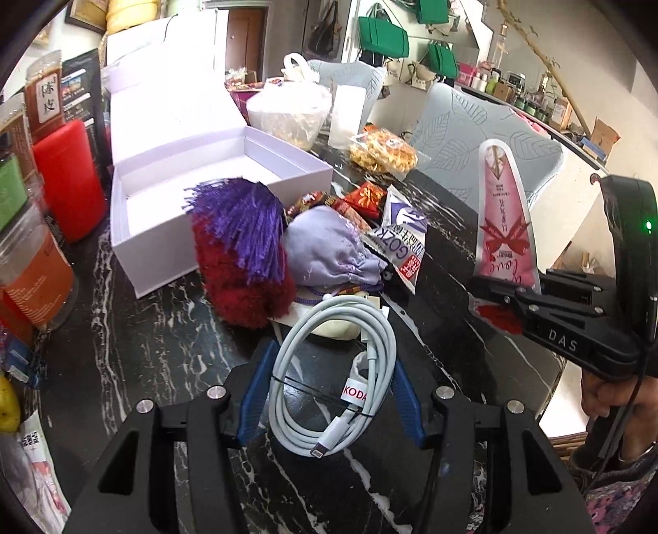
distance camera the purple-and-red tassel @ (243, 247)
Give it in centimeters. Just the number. 12.9
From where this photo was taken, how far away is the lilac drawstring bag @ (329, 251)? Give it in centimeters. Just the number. 16.5
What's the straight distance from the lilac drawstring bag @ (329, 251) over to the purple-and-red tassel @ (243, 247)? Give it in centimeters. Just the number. 5.9
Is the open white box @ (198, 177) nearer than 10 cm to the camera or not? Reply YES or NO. NO
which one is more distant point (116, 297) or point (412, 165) point (412, 165)
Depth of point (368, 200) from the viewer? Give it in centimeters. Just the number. 27.0
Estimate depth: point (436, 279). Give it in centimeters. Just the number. 23.6
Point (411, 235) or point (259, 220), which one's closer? point (259, 220)
